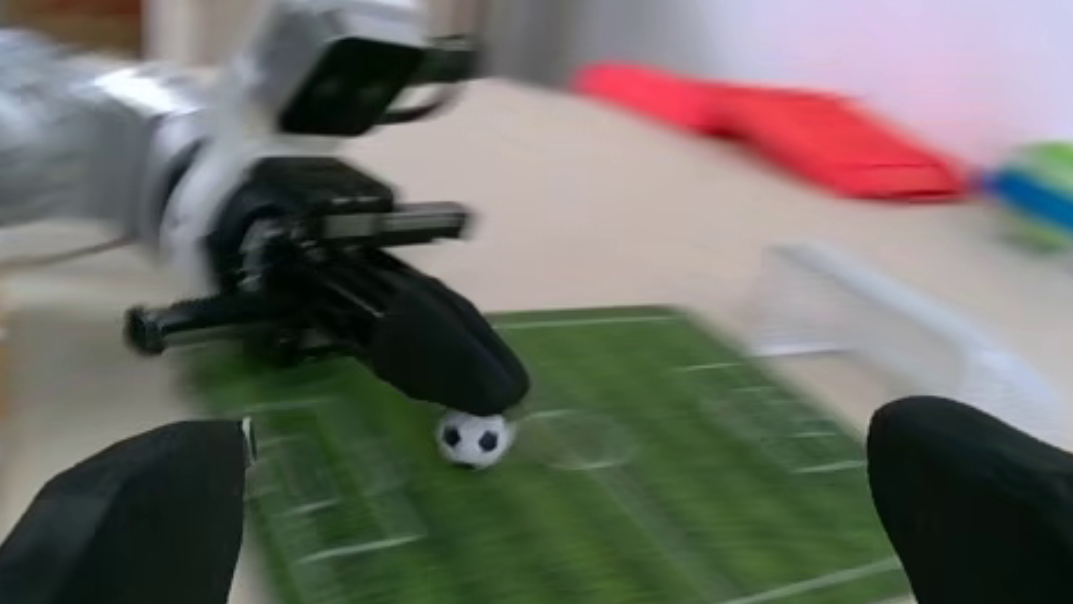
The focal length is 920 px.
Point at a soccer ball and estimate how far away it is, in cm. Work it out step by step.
Position in the image: (475, 440)
Opposite edges: (439, 437), (510, 445)
Size in pixels = √((510 − 439)² + (445 − 437)²) = 71 px
Physical size ≈ 2.2 cm
Depth = focal length × physical size ÷ size in pixels = 920 × 2.2 ÷ 71 = 28.5 cm
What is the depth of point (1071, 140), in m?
0.759
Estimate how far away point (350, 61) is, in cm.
27.4
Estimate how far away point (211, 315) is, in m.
0.286
